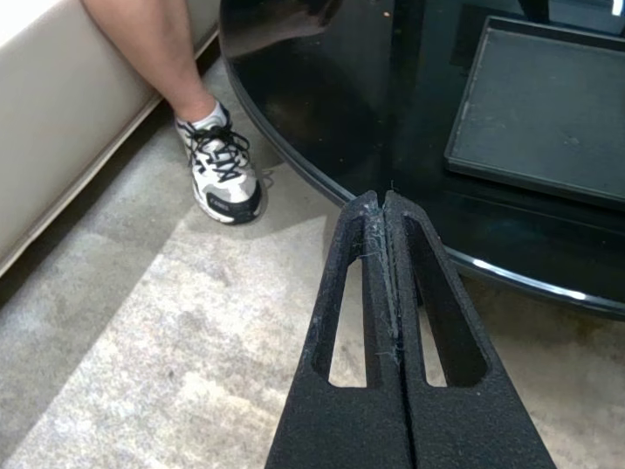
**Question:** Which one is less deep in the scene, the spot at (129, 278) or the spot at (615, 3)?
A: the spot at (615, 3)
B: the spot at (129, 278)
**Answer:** A: the spot at (615, 3)

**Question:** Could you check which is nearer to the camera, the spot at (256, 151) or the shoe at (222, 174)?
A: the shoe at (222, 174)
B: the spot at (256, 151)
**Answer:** A: the shoe at (222, 174)

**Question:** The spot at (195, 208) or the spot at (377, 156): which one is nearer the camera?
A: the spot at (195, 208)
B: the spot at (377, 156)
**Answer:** B: the spot at (377, 156)

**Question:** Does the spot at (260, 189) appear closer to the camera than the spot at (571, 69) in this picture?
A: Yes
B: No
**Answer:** B: No

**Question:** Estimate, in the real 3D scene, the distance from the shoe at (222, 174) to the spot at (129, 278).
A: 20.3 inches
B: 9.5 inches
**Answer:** B: 9.5 inches

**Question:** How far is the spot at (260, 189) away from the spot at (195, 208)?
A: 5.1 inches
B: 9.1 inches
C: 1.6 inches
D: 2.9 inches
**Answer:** A: 5.1 inches

